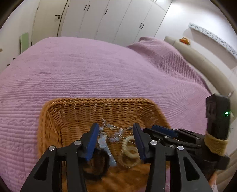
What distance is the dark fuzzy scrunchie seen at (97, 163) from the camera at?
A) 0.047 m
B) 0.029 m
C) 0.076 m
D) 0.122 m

D

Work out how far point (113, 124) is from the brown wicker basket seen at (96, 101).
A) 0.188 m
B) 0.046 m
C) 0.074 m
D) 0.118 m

C

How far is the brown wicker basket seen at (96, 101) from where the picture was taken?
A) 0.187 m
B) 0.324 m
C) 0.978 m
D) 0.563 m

A

